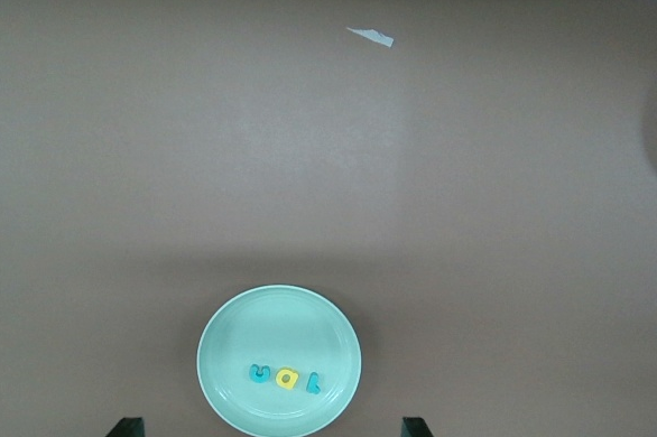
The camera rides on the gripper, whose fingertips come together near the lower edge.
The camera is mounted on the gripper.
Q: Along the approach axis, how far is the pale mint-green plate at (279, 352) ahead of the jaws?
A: 37.3 cm.
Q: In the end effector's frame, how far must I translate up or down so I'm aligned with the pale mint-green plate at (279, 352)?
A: 8.3 cm down.
